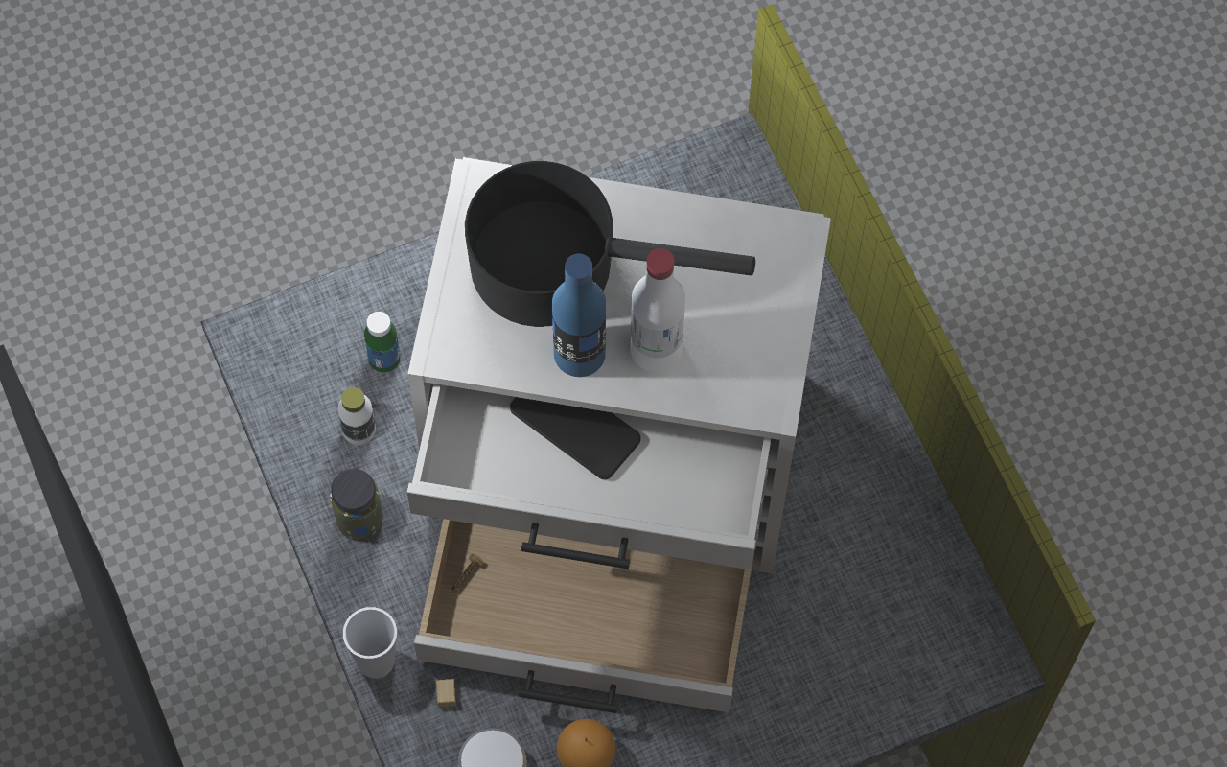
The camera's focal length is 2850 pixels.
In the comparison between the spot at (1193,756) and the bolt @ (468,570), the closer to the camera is the bolt @ (468,570).
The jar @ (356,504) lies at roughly 3.60 meters from the camera.
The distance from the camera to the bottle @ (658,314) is 3.15 meters.
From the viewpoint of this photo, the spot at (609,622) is 3.63 meters away.
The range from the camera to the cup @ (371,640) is 3.62 meters.
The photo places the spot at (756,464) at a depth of 3.33 meters.
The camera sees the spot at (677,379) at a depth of 3.28 meters.
